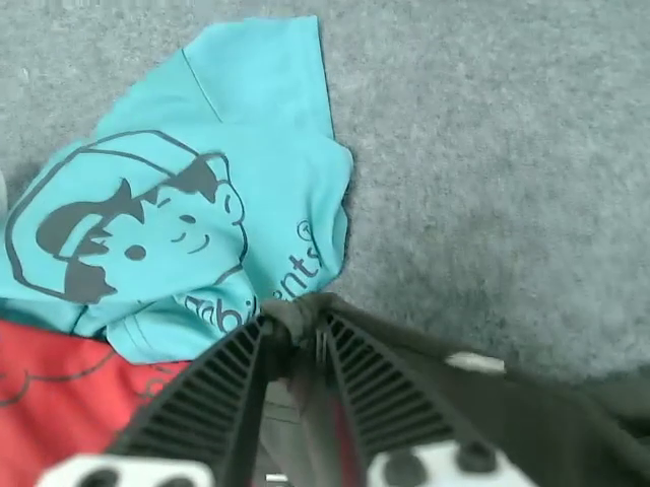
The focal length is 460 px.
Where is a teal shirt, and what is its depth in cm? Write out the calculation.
Pixel: (174, 203)
Endpoints: (50, 325), (329, 108)
Span in the image = √((329 − 50)² + (325 − 108)²) = 353 px
True span ≈ 19.9 cm
Distance = focal length × true span ÷ span in the image = 460 × 19.9 ÷ 353 = 25.9 cm
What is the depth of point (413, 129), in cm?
28.9
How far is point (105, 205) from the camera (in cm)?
25.2
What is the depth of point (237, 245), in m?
0.252
